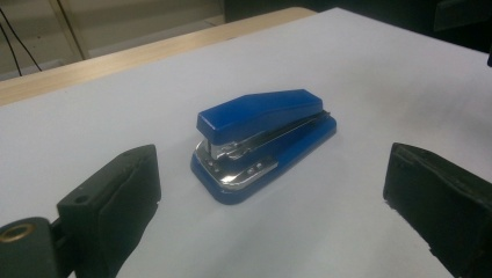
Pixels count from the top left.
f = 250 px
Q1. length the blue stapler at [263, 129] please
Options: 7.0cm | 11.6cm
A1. 11.6cm

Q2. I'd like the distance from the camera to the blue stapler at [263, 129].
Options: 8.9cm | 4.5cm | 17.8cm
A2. 17.8cm

